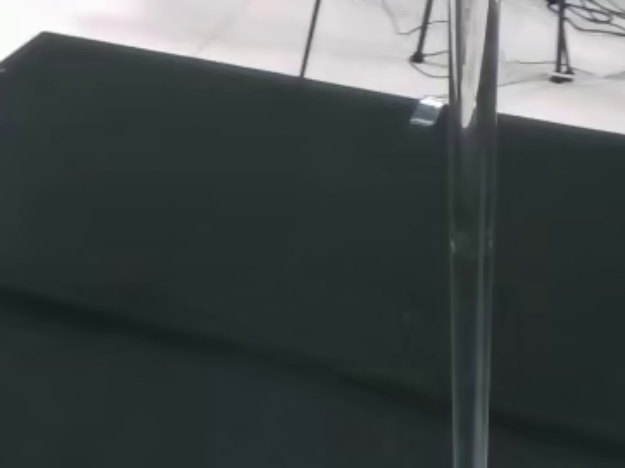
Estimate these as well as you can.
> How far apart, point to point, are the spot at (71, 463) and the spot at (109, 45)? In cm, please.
47.7 centimeters
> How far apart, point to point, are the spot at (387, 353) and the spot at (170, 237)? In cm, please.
17.0 centimeters
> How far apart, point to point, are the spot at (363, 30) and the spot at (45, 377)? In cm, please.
224.1 centimeters
